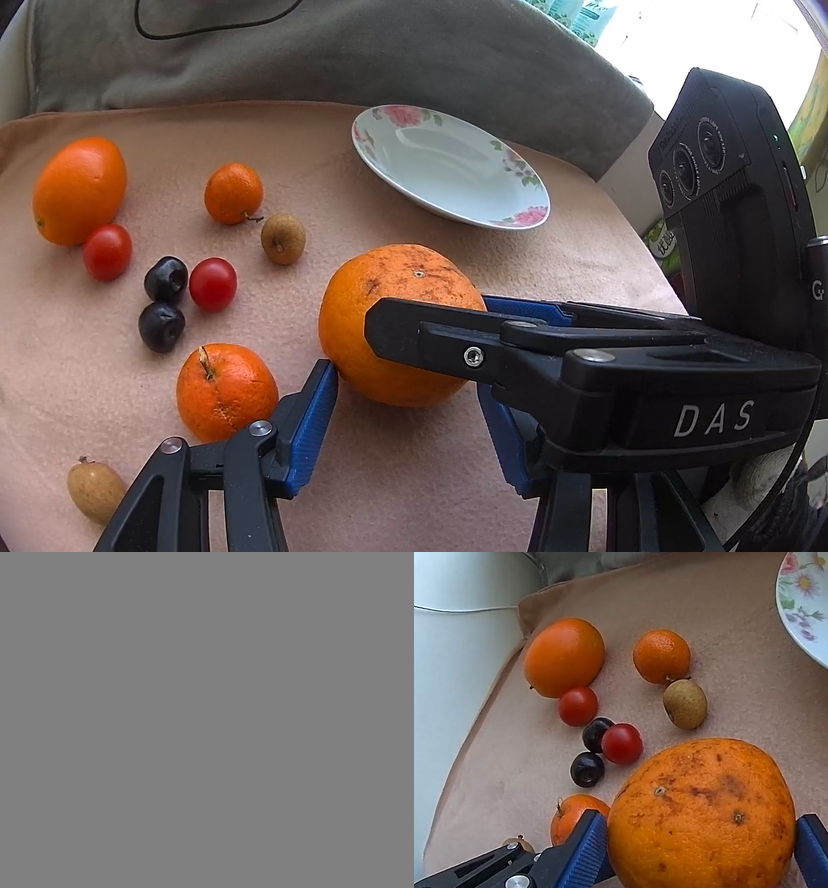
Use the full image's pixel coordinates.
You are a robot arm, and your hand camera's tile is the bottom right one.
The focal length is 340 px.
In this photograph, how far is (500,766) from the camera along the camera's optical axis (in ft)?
1.11

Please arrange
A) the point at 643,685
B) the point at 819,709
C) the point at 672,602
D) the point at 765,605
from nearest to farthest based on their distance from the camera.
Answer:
the point at 819,709
the point at 765,605
the point at 643,685
the point at 672,602

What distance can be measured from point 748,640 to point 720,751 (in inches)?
4.36

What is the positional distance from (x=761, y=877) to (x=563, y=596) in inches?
17.25

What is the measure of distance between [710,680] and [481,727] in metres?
0.36

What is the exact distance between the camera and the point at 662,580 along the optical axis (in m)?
0.31

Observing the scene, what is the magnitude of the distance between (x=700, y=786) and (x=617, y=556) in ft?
1.11

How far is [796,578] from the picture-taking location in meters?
0.16

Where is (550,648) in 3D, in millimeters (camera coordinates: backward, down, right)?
(-280, -60, -61)

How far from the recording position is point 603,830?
0.381ft

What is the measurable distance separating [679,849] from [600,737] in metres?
0.14

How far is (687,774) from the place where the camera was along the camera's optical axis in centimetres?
10.9

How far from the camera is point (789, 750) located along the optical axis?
0.14m

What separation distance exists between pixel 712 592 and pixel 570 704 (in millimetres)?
142

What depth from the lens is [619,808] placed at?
4.65 inches

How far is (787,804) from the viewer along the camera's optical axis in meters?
0.10

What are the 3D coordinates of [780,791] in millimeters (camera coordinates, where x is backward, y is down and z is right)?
(-103, 24, 53)

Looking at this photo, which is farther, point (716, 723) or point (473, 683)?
point (473, 683)

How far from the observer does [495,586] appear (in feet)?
1.50

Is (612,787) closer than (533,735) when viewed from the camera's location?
Yes

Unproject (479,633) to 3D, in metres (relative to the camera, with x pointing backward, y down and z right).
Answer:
(-0.455, -0.124, -0.212)

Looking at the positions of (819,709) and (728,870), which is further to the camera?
(819,709)

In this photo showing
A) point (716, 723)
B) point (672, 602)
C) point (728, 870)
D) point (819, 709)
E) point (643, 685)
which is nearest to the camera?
point (728, 870)
